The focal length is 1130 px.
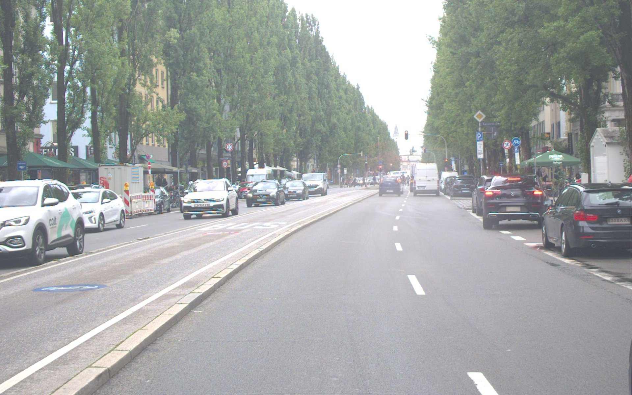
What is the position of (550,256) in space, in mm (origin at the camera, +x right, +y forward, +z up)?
(4508, 21505, -1199)

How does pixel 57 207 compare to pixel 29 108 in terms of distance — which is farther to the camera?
pixel 29 108

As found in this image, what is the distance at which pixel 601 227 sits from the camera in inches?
820

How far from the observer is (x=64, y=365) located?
8.48 meters

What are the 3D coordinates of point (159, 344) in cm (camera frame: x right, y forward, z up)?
(-138, 1012, -134)

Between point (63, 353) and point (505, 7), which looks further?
point (505, 7)

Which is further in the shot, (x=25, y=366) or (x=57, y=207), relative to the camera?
(x=57, y=207)

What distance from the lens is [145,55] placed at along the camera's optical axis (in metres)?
73.1

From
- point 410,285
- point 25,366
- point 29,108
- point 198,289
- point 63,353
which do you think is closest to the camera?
point 25,366

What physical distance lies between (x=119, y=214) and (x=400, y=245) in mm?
15649

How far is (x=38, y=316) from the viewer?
12.2 m

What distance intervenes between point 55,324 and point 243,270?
6273mm

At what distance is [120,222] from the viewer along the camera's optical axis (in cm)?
3815

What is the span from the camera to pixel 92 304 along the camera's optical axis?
13149 mm

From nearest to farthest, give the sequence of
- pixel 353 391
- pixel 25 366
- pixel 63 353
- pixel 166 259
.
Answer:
pixel 353 391
pixel 25 366
pixel 63 353
pixel 166 259

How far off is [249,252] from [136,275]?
15.7ft

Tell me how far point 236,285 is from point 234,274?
0.68m

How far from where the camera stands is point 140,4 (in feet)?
217

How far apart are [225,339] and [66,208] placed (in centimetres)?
1305

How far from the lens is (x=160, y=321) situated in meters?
11.3

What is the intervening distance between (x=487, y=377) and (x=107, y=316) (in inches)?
184

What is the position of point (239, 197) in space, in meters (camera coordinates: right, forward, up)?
(-3.10, 46.84, -0.17)

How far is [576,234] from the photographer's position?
21.9m
